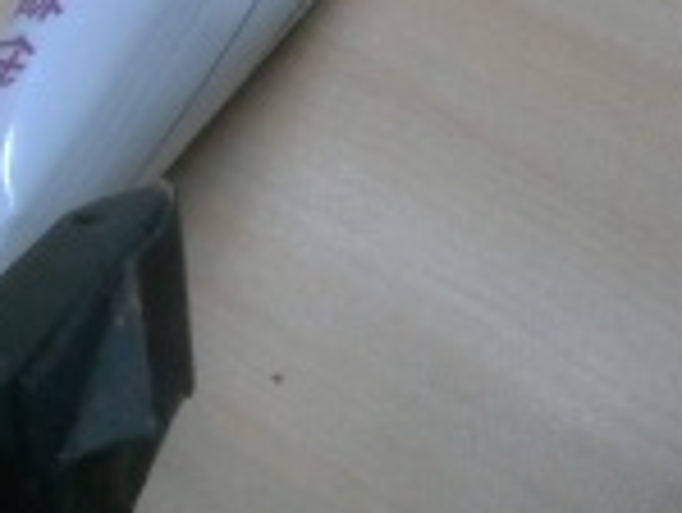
1. How far is point (359, 400) to point (633, 419) (centimetres)?
3.6 centimetres.
2. please estimate depth for point (633, 419)
(in centimetres)
12.8 centimetres.
3. Estimate the distance from the camera to point (249, 492). (in centimetres)
13.0 centimetres.
4. If you stretched a string from point (313, 254) straight to point (249, 492), how long would it be (centimetres)?
3.3 centimetres.
5. Find the distance between point (359, 400) and the camera. (in centimetres)
13.3 centimetres.
